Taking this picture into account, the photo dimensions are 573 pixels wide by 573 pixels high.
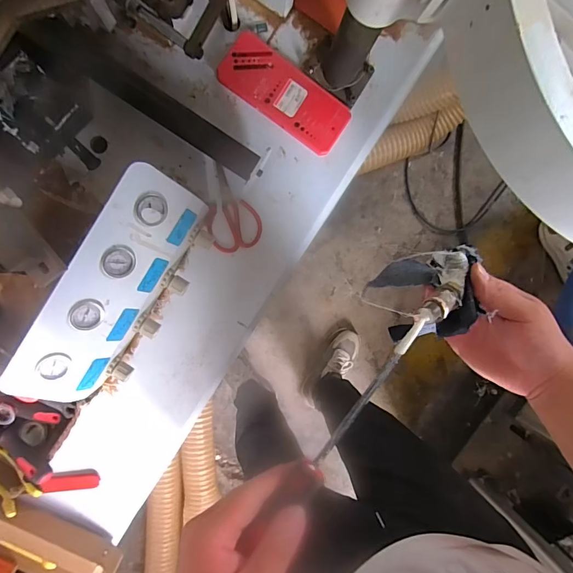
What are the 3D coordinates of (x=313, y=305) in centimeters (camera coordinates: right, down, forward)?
(9.0, 6.4, 128.6)

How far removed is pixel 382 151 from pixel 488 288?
0.930 meters

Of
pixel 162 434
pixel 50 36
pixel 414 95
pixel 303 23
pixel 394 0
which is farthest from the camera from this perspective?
pixel 414 95

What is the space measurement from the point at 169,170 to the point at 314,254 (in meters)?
0.687

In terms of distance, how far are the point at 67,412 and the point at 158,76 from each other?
1.955ft

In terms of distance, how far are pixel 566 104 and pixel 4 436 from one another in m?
0.872

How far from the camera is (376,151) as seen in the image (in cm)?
115.9

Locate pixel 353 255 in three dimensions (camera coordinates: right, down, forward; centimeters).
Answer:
(22.5, -10.5, 128.3)

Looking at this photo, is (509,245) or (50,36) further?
(509,245)

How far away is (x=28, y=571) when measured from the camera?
694mm

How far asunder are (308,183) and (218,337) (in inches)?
13.01

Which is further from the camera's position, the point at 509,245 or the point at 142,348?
the point at 509,245

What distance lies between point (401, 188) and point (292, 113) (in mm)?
705

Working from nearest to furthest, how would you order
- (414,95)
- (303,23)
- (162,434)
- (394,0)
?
(394,0)
(303,23)
(162,434)
(414,95)

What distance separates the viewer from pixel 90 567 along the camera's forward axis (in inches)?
26.09

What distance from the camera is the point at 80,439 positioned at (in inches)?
27.91

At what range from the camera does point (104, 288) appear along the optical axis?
0.547 meters

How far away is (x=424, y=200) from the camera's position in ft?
4.178

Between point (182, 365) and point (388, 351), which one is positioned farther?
point (388, 351)

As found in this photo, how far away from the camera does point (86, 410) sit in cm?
69.0

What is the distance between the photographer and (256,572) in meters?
0.261

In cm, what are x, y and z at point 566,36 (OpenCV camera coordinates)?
(28.7, -25.6, 38.9)

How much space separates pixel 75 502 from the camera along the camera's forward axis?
0.712 m
